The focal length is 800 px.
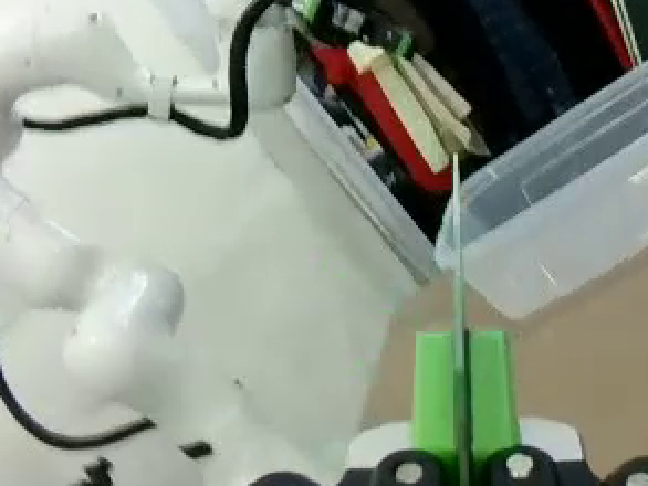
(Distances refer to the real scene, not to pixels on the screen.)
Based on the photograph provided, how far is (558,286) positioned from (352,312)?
1355 mm

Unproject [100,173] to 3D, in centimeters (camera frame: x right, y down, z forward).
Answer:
(-60.1, -17.5, 208.4)

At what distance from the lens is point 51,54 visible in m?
0.90

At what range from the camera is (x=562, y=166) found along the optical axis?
32.97 inches

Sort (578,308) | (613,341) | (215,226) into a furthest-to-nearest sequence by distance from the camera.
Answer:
(215,226) → (578,308) → (613,341)

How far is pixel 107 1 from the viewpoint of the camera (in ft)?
6.30

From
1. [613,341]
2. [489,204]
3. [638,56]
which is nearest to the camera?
[613,341]

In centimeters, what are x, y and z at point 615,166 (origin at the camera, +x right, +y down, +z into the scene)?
(24.8, -6.3, 64.7)

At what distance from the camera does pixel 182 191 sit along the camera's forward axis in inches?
80.87

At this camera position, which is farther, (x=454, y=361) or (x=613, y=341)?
(x=613, y=341)

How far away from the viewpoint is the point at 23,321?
7.705 ft

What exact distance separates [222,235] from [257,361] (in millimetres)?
364

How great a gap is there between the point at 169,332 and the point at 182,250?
3.698ft

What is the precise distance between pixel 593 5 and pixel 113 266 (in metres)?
1.29

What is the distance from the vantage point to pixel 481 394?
13.3 centimetres

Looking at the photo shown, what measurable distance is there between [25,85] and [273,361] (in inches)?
53.34

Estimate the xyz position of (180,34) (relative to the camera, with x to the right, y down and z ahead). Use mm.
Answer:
(-372, -516, 1951)

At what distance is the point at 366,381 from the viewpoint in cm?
213.4

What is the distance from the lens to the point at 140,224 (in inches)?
82.96

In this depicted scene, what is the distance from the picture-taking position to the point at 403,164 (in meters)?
2.17

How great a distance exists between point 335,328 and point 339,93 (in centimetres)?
67.3

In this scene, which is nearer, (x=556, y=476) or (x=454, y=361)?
(x=556, y=476)
